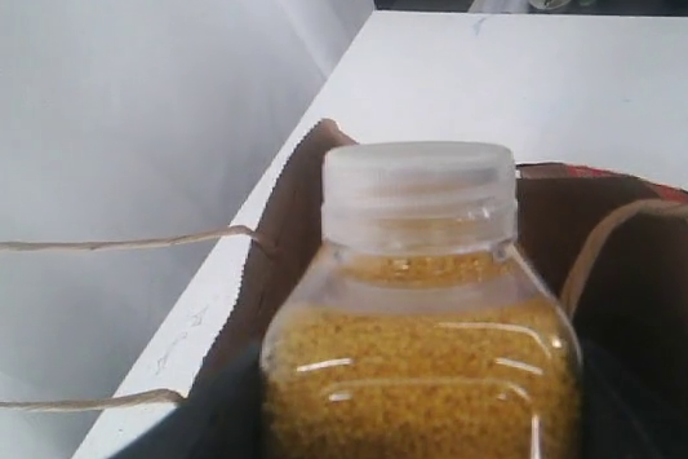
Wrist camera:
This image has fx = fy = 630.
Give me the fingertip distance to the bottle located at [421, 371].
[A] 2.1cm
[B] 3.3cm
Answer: [B]
